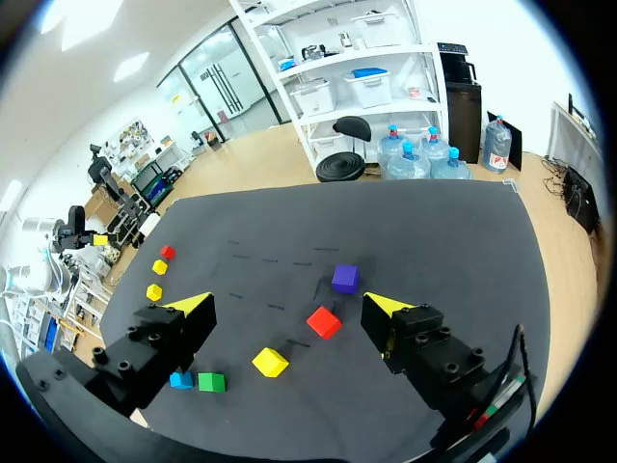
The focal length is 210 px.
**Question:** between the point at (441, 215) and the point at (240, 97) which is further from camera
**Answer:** the point at (240, 97)

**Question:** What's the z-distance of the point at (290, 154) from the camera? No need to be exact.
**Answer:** approximately 2.3m

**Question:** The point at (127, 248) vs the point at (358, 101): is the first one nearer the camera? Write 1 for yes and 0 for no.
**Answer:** 0

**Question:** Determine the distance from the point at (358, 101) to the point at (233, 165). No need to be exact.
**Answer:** approximately 2.2m

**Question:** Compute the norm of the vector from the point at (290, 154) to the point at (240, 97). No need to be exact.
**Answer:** approximately 1.8m

